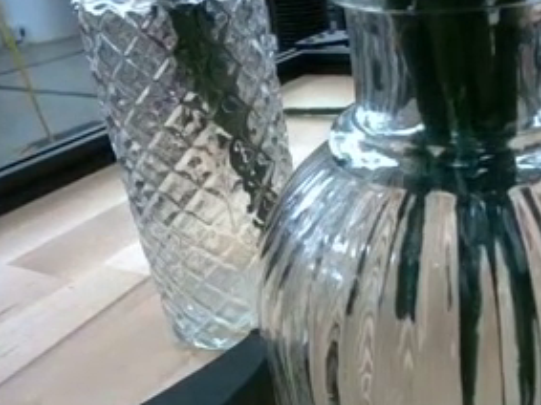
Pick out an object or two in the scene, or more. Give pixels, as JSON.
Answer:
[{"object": "ribbed glass vase", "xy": [471, 319]}]

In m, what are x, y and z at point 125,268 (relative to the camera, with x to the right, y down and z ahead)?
(-0.061, 0.029, 0.286)

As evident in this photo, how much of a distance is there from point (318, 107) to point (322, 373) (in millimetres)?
409

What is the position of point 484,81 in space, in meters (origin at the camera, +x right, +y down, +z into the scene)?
(0.024, -0.014, 0.068)

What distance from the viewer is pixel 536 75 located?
69mm

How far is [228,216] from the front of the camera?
20.3 cm

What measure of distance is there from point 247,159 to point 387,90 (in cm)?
12.8

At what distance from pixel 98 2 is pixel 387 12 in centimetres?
13.6

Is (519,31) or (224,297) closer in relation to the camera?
(519,31)

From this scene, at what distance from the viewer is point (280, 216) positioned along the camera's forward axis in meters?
0.089

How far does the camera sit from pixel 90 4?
0.619 feet

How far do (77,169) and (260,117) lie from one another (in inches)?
8.95

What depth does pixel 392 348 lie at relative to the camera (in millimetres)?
72

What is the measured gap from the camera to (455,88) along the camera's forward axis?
69 mm

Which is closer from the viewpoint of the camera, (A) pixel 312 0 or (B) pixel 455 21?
(B) pixel 455 21

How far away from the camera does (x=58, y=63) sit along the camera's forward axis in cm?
487.6

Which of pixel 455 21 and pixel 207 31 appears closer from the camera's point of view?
pixel 455 21

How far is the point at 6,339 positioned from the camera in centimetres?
25.1
